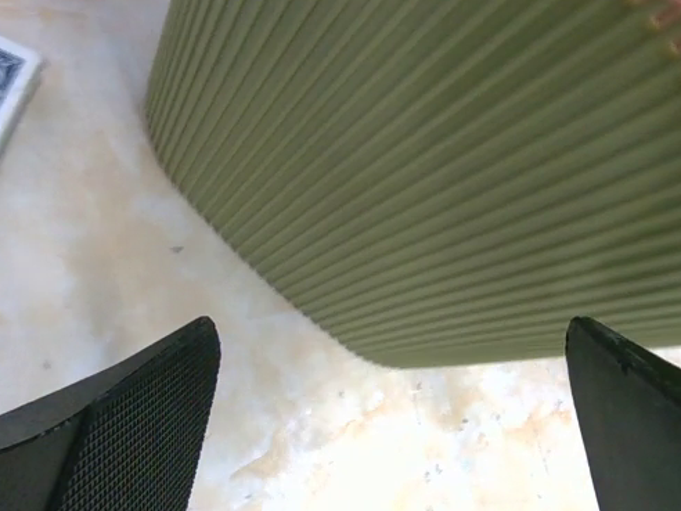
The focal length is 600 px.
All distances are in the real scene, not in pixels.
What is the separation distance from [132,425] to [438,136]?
0.090 meters

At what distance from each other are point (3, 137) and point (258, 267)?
0.103m

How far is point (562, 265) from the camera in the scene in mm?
148

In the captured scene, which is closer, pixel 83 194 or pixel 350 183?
pixel 350 183

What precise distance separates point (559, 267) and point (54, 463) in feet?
0.387

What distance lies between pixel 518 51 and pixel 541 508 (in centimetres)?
26.6

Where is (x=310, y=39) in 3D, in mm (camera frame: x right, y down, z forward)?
(-7, -52, 146)

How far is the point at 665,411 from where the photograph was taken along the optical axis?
3.58 inches

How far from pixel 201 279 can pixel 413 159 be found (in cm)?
13.1

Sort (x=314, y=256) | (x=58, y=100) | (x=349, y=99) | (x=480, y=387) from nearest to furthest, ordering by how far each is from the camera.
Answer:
(x=349, y=99) → (x=314, y=256) → (x=58, y=100) → (x=480, y=387)

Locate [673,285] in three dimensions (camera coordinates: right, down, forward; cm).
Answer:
(7.7, 0.7, 13.2)

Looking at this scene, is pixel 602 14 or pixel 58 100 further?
pixel 58 100

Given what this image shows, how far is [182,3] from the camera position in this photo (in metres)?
0.182

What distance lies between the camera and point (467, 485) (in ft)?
0.939

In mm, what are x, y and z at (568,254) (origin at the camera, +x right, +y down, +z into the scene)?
(56, 0, 143)

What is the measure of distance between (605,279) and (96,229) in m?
0.187

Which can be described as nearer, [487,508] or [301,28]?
[301,28]

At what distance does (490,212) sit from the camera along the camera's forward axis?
14.9cm

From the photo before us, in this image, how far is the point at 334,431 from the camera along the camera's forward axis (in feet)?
0.859

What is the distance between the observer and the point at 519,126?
126 mm

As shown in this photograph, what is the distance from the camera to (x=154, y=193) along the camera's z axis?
0.253 meters

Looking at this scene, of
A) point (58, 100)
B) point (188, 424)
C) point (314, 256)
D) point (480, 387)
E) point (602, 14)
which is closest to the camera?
point (602, 14)

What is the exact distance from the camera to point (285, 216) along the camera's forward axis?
21.2cm
